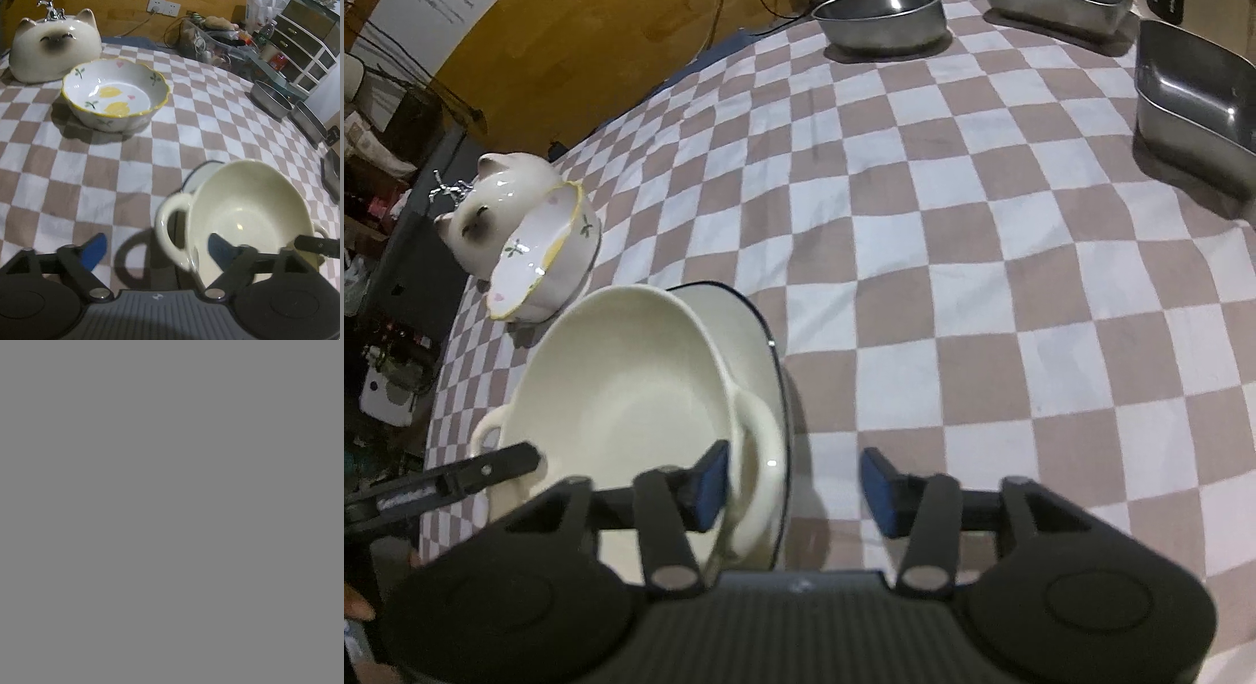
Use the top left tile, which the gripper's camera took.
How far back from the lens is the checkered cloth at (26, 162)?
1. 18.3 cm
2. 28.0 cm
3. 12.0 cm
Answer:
1
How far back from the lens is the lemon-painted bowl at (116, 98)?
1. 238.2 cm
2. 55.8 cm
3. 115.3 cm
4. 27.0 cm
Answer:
4
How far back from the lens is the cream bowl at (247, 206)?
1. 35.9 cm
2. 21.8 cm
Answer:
2
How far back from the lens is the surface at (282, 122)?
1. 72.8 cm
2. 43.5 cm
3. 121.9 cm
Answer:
2
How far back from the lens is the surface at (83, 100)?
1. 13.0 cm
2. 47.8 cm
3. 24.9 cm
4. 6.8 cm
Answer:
3
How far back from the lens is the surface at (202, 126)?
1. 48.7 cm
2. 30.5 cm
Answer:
2
